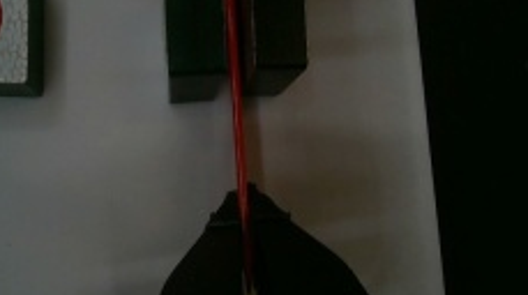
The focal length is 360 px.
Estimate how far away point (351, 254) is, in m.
0.153
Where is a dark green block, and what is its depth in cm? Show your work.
Position in the image: (194, 19)
Edge pixels: (167, 24), (223, 21)
Apparent size = √((223 − 167)² + (24 − 21)²) = 56 px
Real size ≈ 1.7 cm
Depth = focal length × real size ÷ apparent size = 360 × 1.7 ÷ 56 = 10.9 cm
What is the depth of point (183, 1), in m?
0.112
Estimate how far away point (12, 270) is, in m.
0.132
